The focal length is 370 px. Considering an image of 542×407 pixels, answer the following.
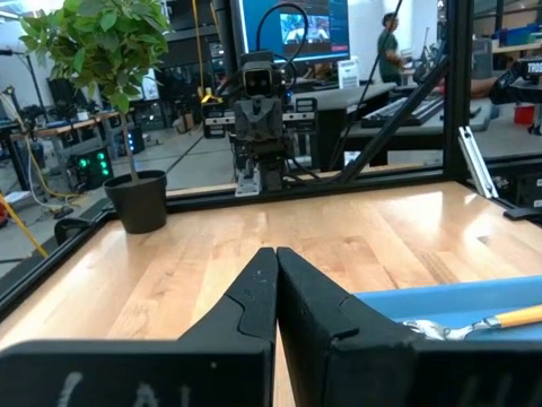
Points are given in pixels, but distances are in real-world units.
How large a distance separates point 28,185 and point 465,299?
5.082 m

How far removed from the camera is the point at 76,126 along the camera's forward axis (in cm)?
420.7

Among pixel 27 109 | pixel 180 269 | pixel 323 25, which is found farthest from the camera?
pixel 27 109

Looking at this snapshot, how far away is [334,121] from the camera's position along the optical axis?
1056 mm

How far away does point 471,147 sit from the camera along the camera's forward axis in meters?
0.705

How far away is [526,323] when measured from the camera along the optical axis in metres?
0.353

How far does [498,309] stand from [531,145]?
455.2 centimetres

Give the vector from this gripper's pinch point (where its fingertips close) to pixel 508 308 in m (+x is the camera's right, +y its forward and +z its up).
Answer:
(0.234, 0.268, -0.084)

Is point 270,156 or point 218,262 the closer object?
point 218,262

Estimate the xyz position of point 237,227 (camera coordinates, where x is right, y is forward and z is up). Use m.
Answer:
(-0.061, 0.657, -0.044)

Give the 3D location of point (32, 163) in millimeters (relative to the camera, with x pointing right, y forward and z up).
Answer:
(-2845, 4120, 479)

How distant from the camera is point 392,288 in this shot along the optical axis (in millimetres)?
428

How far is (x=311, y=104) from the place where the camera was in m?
0.592

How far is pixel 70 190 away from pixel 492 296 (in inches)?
196.08

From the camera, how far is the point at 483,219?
0.577 metres

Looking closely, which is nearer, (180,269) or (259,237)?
(180,269)

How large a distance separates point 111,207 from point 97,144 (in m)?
4.640

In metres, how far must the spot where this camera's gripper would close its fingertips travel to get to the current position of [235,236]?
0.515

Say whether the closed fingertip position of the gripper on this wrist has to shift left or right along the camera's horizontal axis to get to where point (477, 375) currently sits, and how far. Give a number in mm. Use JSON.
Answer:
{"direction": "right", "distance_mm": 19}

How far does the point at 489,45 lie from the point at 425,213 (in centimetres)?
518.4

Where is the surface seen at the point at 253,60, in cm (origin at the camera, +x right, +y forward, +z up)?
(-3.1, 62.8, 24.5)

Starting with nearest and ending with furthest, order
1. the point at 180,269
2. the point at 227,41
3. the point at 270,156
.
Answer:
1. the point at 180,269
2. the point at 270,156
3. the point at 227,41

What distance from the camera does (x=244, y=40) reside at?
3.511 feet

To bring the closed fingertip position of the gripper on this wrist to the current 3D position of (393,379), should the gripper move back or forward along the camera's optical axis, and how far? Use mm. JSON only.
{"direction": "back", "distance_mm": 70}

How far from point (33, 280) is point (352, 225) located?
50.1cm

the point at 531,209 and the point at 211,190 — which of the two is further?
the point at 211,190

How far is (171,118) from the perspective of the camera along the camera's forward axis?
20.020 feet
